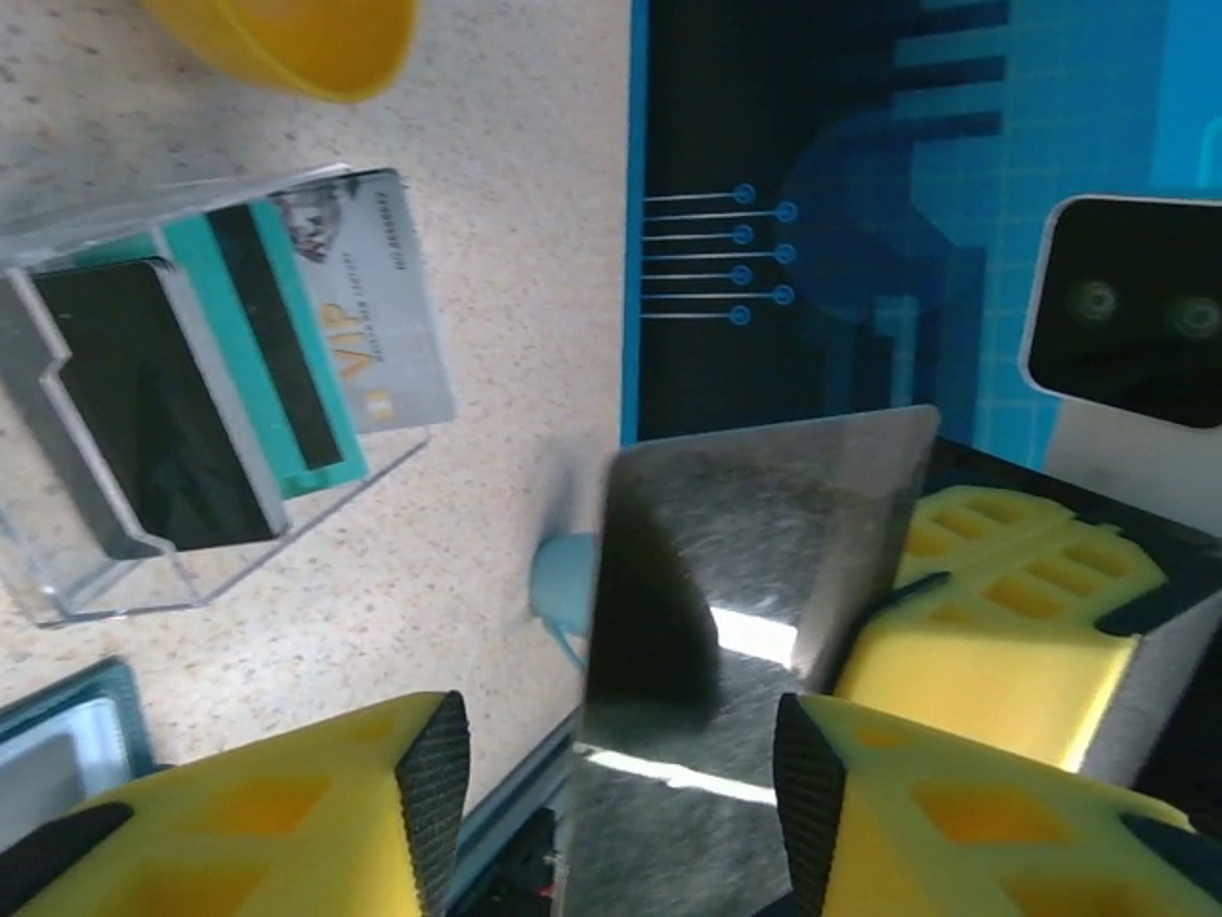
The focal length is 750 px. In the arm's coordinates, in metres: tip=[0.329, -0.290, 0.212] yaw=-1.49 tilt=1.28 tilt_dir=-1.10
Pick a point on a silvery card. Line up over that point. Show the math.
Silvery card: pixel (762, 516)
Where the gripper would land: (621, 730)
Offset right in the image ≈ 0.000 m
Offset up in the image ≈ 0.028 m
Image right, in the arm's axes = (cos(yaw), sin(yaw)) = (cos(-1.49), sin(-1.49)) = (0.081, -0.997)
Image up, in the arm's axes = (-sin(yaw), cos(yaw)) = (0.997, 0.081)
Move = offset right × image right + offset up × image up = 0.000 × (0.081, -0.997) + 0.028 × (0.997, 0.081) = (0.028, 0.002) m
Target = tip + move = (0.329, -0.290) + (0.028, 0.002) = (0.357, -0.288) m
Distance to move = √(0.028² + 0.002²) = 0.028 m
Lined up before the move (within 0.02 m)? 0.028 ≥ 0.02, so no
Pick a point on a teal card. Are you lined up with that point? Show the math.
Teal card: pixel (233, 314)
Where the gripper would land: (621, 730)
Offset right in the image ≈ 0.084 m, ignoring height (the point only appears left of the landing spot because of the viewpoint)
Offset up in the image ≈ 0.063 m
Image right, in the arm's axes = (cos(yaw), sin(yaw)) = (cos(-1.49), sin(-1.49)) = (0.081, -0.997)
Image up, in the arm's axes = (-sin(yaw), cos(yaw)) = (0.997, 0.081)
Move = offset right × image right + offset up × image up = 0.084 × (0.081, -0.997) + 0.063 × (0.997, 0.081) = (0.070, -0.079) m
Target = tip + move = (0.329, -0.290) + (0.070, -0.079) = (0.399, -0.369) m
Distance to move = √(0.070² + (-0.079)²) = 0.106 m
Lined up (within 0.02 m)? 0.106 ≥ 0.02, so no
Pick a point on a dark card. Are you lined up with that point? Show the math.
Dark card: pixel (144, 411)
Where the gripper would land: (621, 730)
Offset right in the image ≈ 0.062 m, ignoring height (the point only appears left of the landing spot because of the viewpoint)
Offset up in the image ≈ 0.036 m
Image right, in the arm's axes = (cos(yaw), sin(yaw)) = (cos(-1.49), sin(-1.49)) = (0.081, -0.997)
Image up, in the arm's axes = (-sin(yaw), cos(yaw)) = (0.997, 0.081)
Move = offset right × image right + offset up × image up = 0.062 × (0.081, -0.997) + 0.036 × (0.997, 0.081) = (0.041, -0.059) m
Target = tip + move = (0.329, -0.290) + (0.041, -0.059) = (0.370, -0.349) m
Distance to move = √(0.041² + (-0.059)²) = 0.072 m
Lined up (within 0.02 m)? 0.072 ≥ 0.02, so no
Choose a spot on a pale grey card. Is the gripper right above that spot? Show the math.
Pale grey card: pixel (392, 268)
Where the gripper would land: (621, 730)
Offset right in the image ≈ 0.125 m, ignoring height (the point only appears left of the landing spot because of the viewpoint)
Offset up in the image ≈ 0.081 m
Image right, in the arm's axes = (cos(yaw), sin(yaw)) = (cos(-1.49), sin(-1.49)) = (0.081, -0.997)
Image up, in the arm's axes = (-sin(yaw), cos(yaw)) = (0.997, 0.081)
Move = offset right × image right + offset up × image up = 0.125 × (0.081, -0.997) + 0.081 × (0.997, 0.081) = (0.091, -0.118) m
Target = tip + move = (0.329, -0.290) + (0.091, -0.118) = (0.420, -0.408) m
Distance to move = √(0.091² + (-0.118)²) = 0.149 m
Lined up (within 0.02 m)? 0.149 ≥ 0.02, so no
